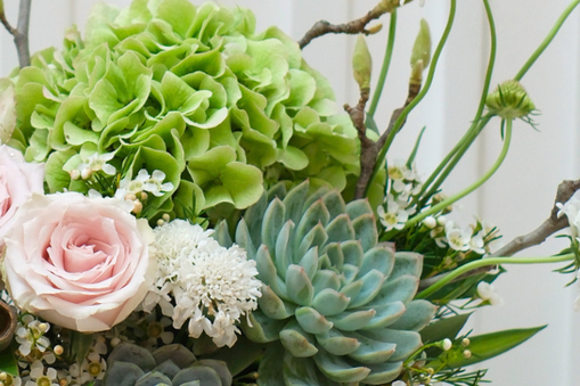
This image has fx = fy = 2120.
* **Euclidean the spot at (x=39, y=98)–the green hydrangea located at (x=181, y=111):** 8 centimeters
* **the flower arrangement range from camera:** 90 centimeters
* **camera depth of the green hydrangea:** 94 centimeters
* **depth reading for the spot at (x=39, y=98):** 99 centimeters
